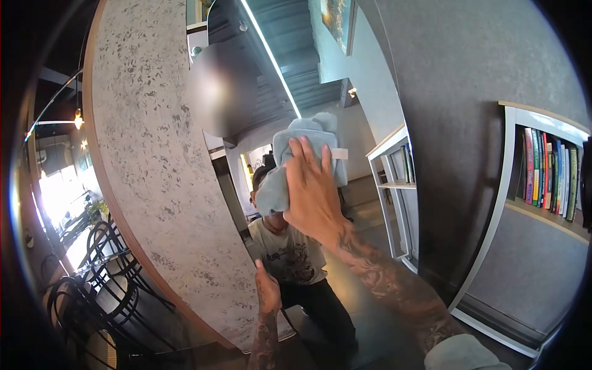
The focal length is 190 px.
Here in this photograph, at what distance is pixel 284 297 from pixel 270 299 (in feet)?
2.326

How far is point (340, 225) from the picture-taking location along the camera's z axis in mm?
293

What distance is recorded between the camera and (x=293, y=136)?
0.346m

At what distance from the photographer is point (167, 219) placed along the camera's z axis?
1.312ft

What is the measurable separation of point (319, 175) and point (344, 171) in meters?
0.064

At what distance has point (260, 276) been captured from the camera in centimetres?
37.0

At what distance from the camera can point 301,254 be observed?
0.803 metres

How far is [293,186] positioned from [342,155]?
0.109m

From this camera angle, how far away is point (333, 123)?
1.112 ft

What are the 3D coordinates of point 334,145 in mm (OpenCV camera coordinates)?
(50, -71, 332)

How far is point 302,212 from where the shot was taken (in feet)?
0.945

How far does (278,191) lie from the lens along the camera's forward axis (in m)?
0.288

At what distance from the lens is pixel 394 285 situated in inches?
9.68

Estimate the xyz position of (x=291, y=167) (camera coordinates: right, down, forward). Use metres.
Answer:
(-0.025, -0.028, 0.300)

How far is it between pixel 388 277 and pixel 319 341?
32.16 inches

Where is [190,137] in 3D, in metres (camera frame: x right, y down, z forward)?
(-0.286, -0.117, 0.393)

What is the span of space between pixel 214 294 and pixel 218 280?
0.074m
